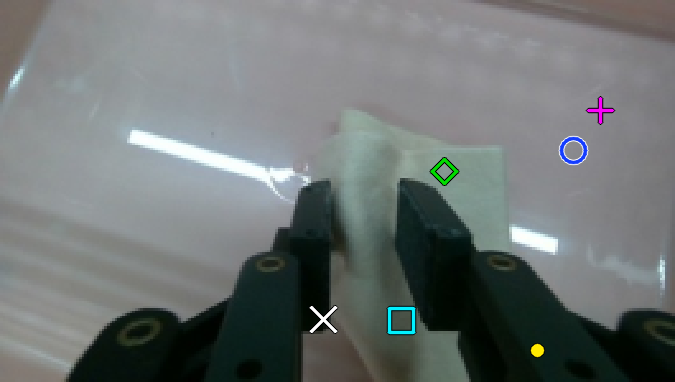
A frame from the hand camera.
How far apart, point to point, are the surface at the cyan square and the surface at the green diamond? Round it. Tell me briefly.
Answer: Approximately 5 cm.
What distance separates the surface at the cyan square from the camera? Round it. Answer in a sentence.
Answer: I'd estimate 9 cm.
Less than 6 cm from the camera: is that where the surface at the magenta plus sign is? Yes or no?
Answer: No
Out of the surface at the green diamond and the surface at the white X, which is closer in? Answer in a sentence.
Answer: I'd say the surface at the white X.
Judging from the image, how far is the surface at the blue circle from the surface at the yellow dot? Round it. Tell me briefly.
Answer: Estimated: 11 cm.
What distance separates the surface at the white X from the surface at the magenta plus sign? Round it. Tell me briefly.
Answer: Roughly 13 cm.
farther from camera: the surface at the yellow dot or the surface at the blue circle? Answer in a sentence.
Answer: The surface at the blue circle sits farther back.
